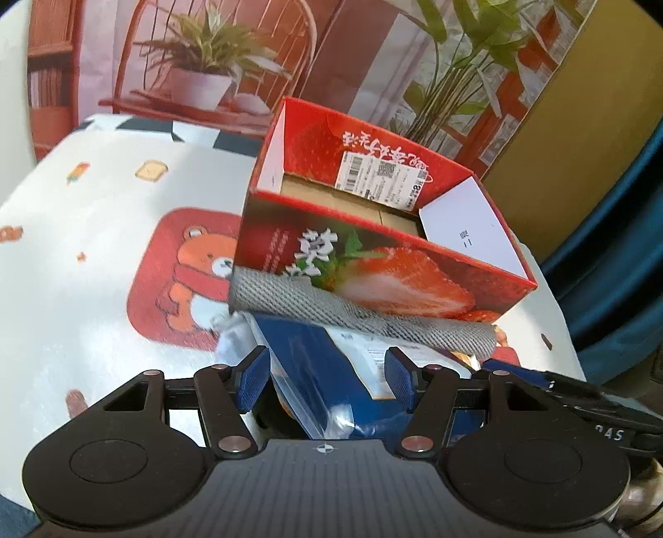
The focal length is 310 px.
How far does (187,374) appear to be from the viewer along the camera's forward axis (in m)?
0.23

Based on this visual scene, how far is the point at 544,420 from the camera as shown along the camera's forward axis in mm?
55

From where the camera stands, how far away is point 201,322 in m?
0.26

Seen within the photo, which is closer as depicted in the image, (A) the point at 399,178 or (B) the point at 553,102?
(A) the point at 399,178

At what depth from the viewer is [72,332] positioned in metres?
0.20

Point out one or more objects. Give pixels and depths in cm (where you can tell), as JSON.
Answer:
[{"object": "teal curtain", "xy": [622, 269]}, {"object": "mustard-yellow wall", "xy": [580, 124]}, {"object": "counter", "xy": [83, 248], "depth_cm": 25.5}, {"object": "backdrop", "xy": [352, 54], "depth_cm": 52.1}]

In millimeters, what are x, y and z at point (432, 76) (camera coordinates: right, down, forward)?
(237, -440, 550)

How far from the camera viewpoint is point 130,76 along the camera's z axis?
49.9 centimetres

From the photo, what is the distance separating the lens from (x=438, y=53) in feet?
1.66

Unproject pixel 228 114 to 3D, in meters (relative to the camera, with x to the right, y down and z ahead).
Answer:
(-0.222, -0.370, 0.613)

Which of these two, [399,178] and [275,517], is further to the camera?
[399,178]

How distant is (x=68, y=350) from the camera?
0.19 meters

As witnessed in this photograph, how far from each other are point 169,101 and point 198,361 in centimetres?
63.3

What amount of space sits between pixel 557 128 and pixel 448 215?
20.35 inches

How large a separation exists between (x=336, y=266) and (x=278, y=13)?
55.7 centimetres

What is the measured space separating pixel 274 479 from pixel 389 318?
0.26 meters

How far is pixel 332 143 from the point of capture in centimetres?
40.5

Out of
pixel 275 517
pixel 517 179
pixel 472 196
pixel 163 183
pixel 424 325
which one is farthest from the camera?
pixel 517 179
